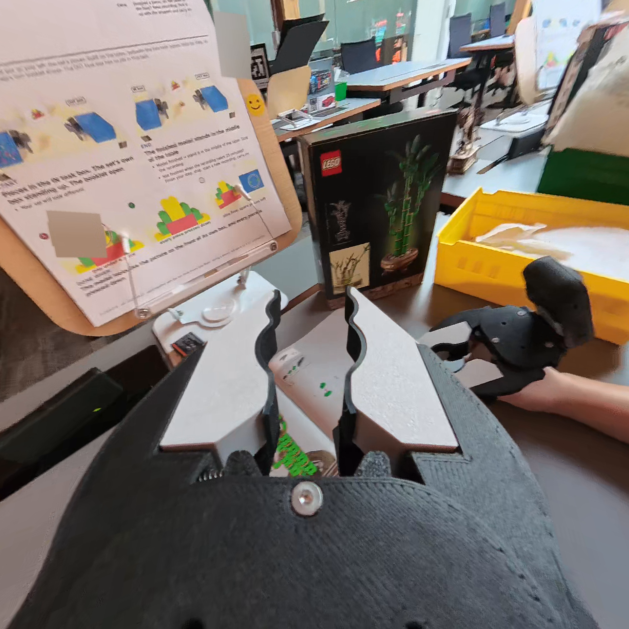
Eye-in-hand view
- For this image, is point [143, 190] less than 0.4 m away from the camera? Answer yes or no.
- Yes.
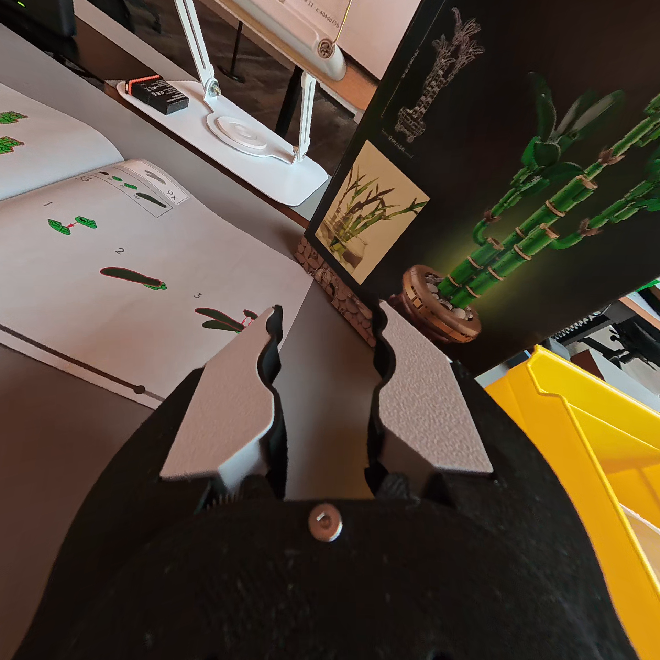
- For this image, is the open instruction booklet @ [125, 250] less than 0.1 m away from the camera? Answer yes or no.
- No.
